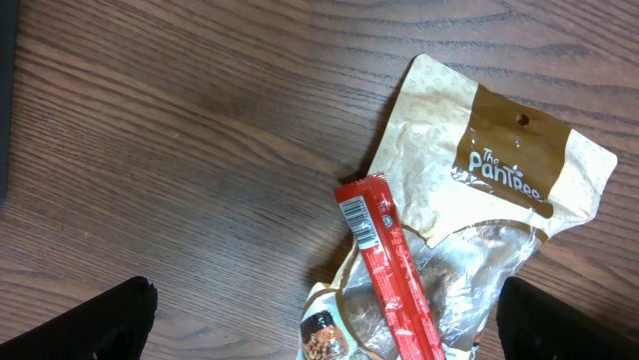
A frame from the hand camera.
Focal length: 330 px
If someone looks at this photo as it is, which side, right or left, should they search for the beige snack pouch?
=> right
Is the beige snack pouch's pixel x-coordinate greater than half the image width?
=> yes
